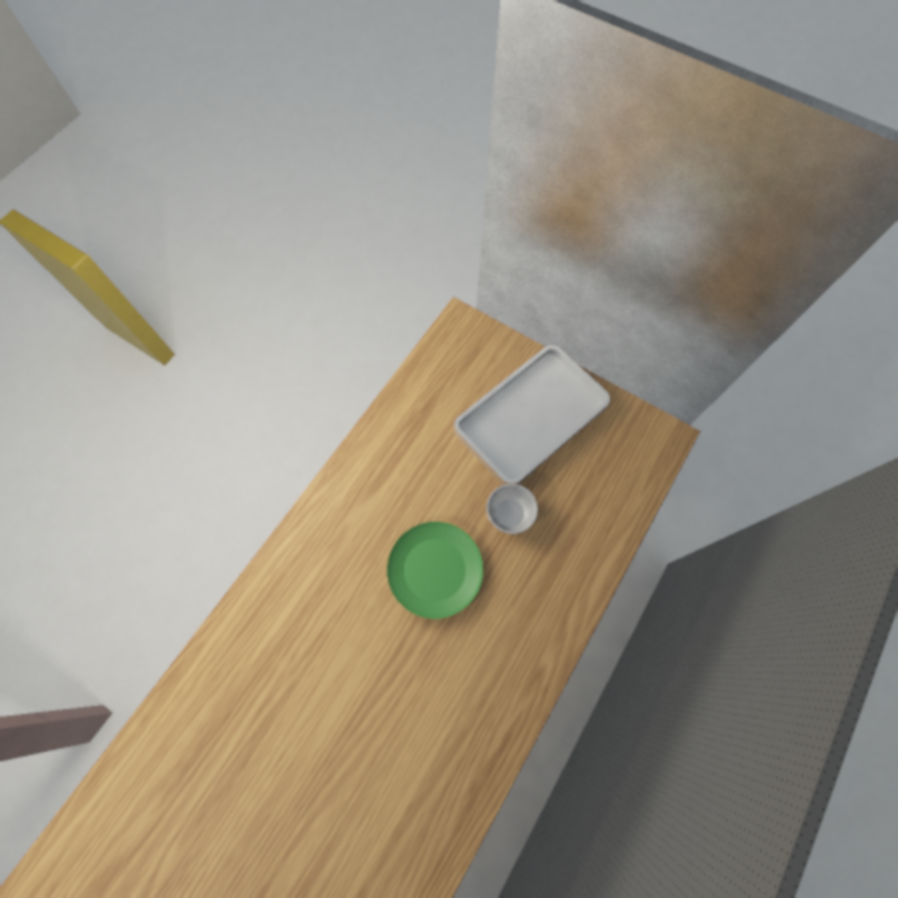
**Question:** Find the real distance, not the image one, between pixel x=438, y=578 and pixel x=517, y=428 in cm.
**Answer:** Approx. 34.8 cm

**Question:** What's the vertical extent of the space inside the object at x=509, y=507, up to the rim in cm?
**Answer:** Approx. 3.8 cm

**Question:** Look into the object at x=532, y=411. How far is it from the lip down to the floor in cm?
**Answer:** Approx. 2.4 cm

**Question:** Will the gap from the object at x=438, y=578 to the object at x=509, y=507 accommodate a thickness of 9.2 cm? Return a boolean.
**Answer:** False

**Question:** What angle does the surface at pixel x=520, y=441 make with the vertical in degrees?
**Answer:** Approx. 90°

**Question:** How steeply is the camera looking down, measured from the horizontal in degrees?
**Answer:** Approx. 69°

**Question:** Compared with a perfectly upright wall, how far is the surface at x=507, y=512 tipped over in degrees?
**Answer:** Approx. 90°

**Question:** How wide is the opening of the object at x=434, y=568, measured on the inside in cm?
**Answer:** Approx. 18.1 cm

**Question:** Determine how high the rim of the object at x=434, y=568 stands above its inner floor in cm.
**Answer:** Approx. 1.6 cm

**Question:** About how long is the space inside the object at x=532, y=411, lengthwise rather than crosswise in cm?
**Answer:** Approx. 28.1 cm

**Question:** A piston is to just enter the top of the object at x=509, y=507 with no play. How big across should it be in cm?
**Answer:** Approx. 9.3 cm

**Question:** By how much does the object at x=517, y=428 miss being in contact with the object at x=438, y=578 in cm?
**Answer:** Approx. 12.7 cm

